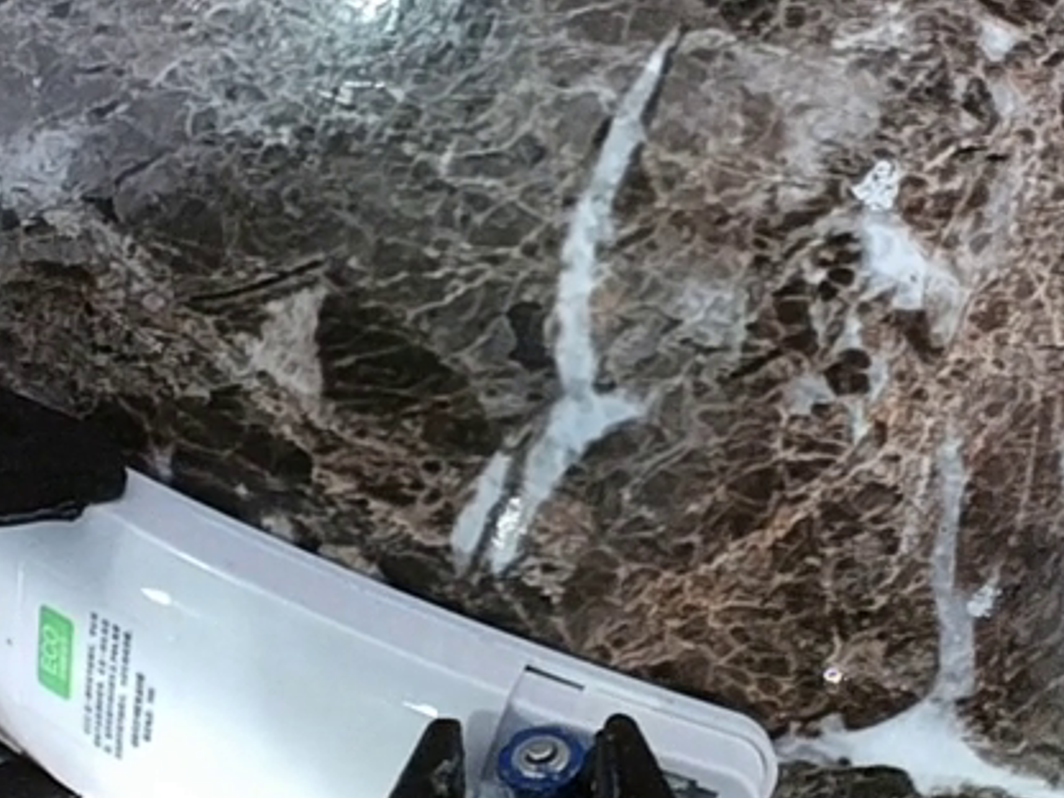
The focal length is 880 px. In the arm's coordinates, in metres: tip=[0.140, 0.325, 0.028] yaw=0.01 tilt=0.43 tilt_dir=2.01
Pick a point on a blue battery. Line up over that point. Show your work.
Blue battery: at (540, 760)
Where the gripper would land: (543, 715)
Offset right in the image ≈ 0.002 m
Offset up in the image ≈ 0.002 m
Image right, in the arm's axes = (cos(yaw), sin(yaw)) = (cos(0.01), sin(0.01)) = (1.000, 0.010)
Image up, in the arm's axes = (-sin(yaw), cos(yaw)) = (-0.010, 1.000)
Move = offset right × image right + offset up × image up = 0.002 × (1.000, 0.010) + 0.002 × (-0.010, 1.000) = (0.002, 0.002) m
Goal = tip + move = (0.140, 0.325) + (0.002, 0.002) = (0.142, 0.327) m
Length of the move = √(0.002² + 0.002²) = 0.003 m
Lined up before the move (within 0.02 m)? 0.003 < 0.02, so yes
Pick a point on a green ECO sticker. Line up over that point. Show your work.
Green ECO sticker: at (52, 625)
Where the gripper would land: (543, 715)
Offset right in the image ≈ -0.071 m
Offset up in the image ≈ 0.006 m
Image right, in the arm's axes = (cos(yaw), sin(yaw)) = (cos(0.01), sin(0.01)) = (1.000, 0.010)
Image up, in the arm's axes = (-sin(yaw), cos(yaw)) = (-0.010, 1.000)
Move = offset right × image right + offset up × image up = -0.071 × (1.000, 0.010) + 0.006 × (-0.010, 1.000) = (-0.071, 0.005) m
Goal = tip + move = (0.140, 0.325) + (-0.071, 0.005) = (0.069, 0.330) m
Length of the move = √((-0.071)² + 0.005²) = 0.071 m
Lined up before the move (within 0.02 m)? 0.071 ≥ 0.02, so no
